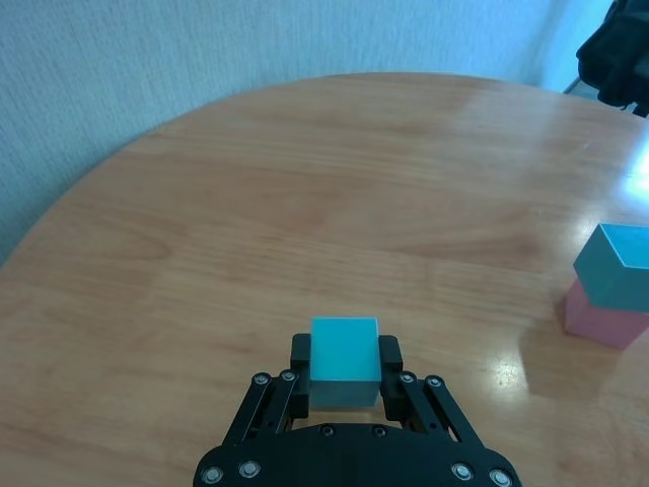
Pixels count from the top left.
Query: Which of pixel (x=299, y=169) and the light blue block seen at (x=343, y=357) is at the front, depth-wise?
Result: The light blue block seen at (x=343, y=357).
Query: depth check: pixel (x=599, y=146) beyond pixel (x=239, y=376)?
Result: Yep.
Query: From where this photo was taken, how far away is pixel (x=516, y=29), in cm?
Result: Approx. 106.6cm.
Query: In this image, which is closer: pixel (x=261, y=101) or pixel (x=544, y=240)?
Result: Pixel (x=544, y=240).
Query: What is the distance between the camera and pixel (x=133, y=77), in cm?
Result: Approx. 34.7cm.
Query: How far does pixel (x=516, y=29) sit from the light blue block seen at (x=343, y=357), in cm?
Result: Approx. 121.8cm.
